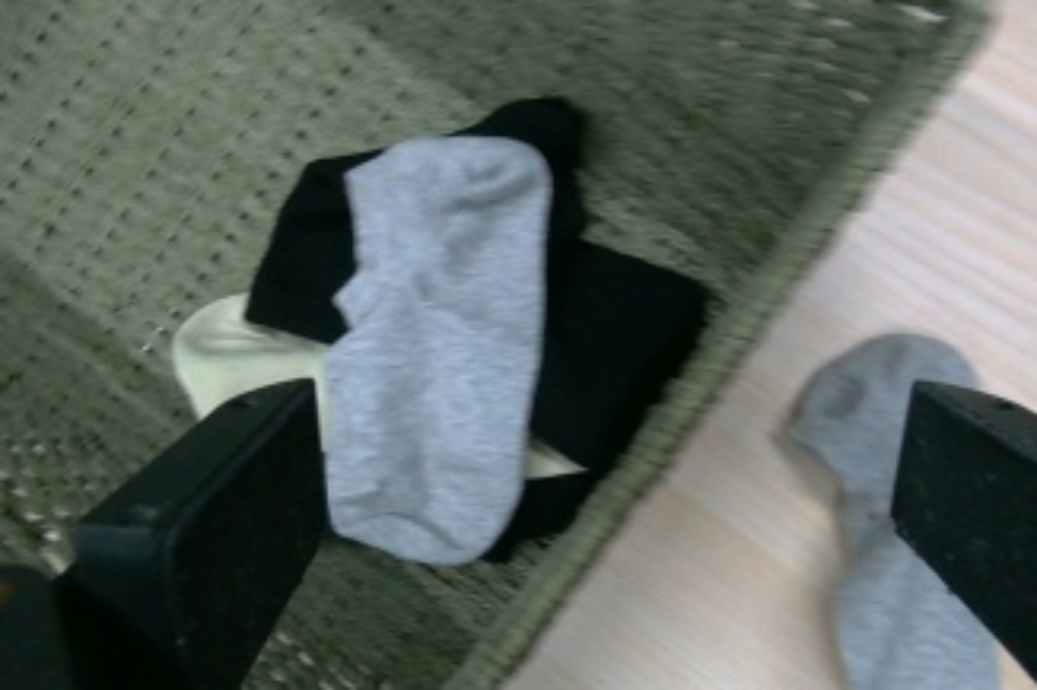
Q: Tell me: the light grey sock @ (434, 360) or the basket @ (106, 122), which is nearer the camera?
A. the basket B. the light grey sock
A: B
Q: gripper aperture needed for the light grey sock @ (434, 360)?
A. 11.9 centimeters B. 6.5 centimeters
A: B
